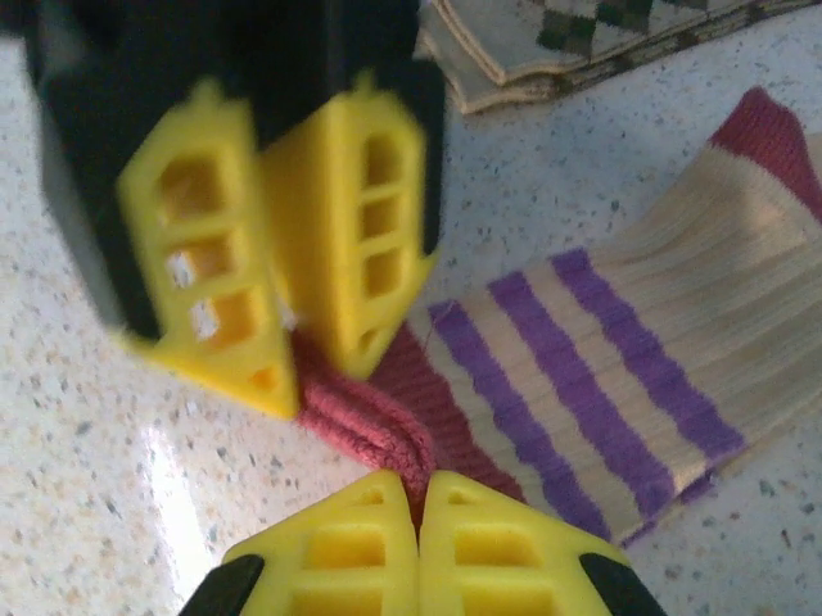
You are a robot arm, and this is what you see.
(1) Need to align with the argyle sock seen at x=578, y=40: what's my horizontal and vertical correction in cm? Round it. Return JSON. Use signs: + is left and up.
Solution: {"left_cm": -6, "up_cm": 8}
(2) Ignoring left-right and up-down, how far ahead of the fingers along the approach axis is the argyle sock seen at x=578, y=40 in cm? Round it. Return JSON.
Solution: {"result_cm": 16}
